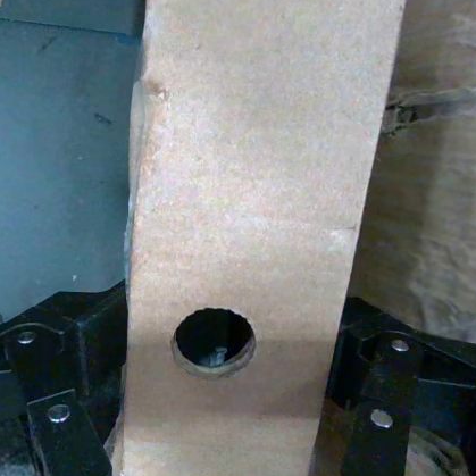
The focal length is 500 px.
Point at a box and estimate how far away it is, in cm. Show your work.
Pixel: (258, 183)
Edges: (132, 217), (355, 245)
Apparent size = sqrt((355 - 132)**2 + (245 - 217)**2) = 225 px
Real size ~ 5.1 cm
Distance from the camera = focal length * real size / apparent size = 500 * 5.1 / 225 = 11.3 cm
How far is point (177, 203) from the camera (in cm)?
11.1
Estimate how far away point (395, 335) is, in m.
0.115
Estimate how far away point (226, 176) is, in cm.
11.0
